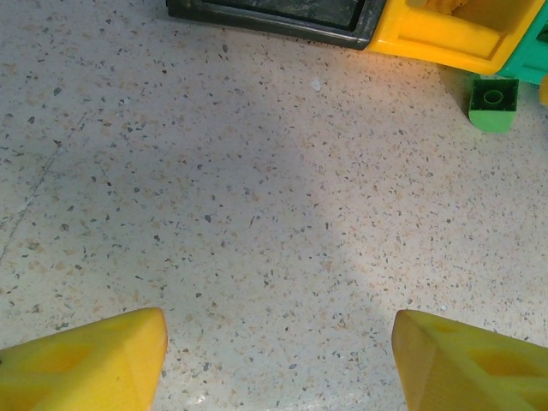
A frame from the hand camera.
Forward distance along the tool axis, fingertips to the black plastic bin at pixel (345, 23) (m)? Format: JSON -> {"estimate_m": 0.156}
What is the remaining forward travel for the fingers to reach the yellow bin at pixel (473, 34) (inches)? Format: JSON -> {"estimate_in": 7.5}
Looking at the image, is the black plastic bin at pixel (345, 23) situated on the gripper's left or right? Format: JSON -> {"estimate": "right"}
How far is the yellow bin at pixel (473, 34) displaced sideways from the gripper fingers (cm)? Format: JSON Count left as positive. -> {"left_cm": -13.2}
